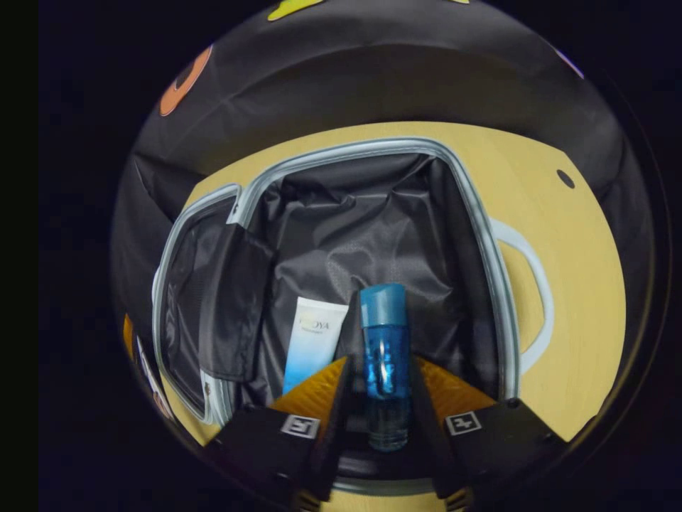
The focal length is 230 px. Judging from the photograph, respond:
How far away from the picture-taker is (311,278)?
21.7 cm

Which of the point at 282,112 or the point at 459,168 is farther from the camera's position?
the point at 282,112

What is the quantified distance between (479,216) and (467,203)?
17 mm

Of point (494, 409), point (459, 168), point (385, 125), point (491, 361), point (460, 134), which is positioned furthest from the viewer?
point (385, 125)

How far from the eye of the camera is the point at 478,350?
112mm

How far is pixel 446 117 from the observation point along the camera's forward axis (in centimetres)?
31.6

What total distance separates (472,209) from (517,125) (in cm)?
40.0

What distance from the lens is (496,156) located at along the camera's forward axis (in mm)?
252

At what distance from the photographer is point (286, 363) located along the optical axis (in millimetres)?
176

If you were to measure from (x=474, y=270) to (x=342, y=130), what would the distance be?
396mm

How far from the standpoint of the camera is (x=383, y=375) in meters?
0.123

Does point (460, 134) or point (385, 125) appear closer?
point (460, 134)

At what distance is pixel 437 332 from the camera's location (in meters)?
0.154

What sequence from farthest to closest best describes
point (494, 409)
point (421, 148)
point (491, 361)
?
point (421, 148) → point (491, 361) → point (494, 409)

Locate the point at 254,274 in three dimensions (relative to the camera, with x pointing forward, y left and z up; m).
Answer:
(0.210, 0.086, -0.020)

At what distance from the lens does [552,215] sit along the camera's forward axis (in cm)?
18.7

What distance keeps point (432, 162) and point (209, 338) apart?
0.264m

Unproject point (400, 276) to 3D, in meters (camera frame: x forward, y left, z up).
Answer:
(0.186, -0.051, -0.020)

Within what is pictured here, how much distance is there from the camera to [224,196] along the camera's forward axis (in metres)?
0.287

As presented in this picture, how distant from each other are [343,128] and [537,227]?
0.394 m

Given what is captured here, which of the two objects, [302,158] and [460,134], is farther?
[460,134]

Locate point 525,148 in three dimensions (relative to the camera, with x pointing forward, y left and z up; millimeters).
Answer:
(249, -309, 222)

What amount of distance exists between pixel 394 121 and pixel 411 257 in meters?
0.345
